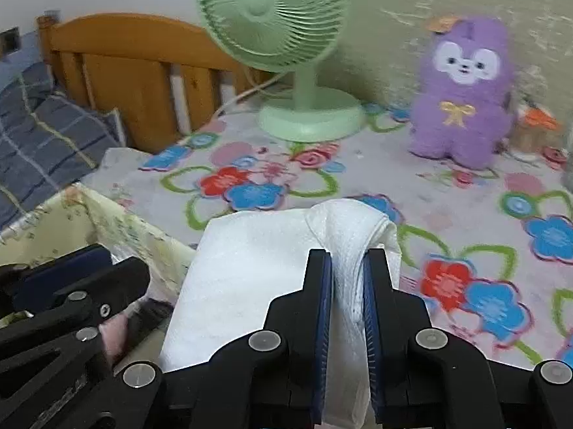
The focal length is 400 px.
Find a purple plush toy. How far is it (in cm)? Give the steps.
Position in the image: (461, 118)
Opposite edges: (420, 78), (508, 99)
Span in the image = sqrt((508 - 420)^2 + (99 - 78)^2) = 90 px
Actual span: about 12.7 cm
Distance = focal length * actual span / span in the image = 400 * 12.7 / 90 = 56.4 cm
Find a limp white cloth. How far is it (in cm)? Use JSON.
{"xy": [250, 259], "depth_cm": 14.4}
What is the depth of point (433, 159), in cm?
55.2
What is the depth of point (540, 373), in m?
0.066
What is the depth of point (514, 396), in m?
0.065
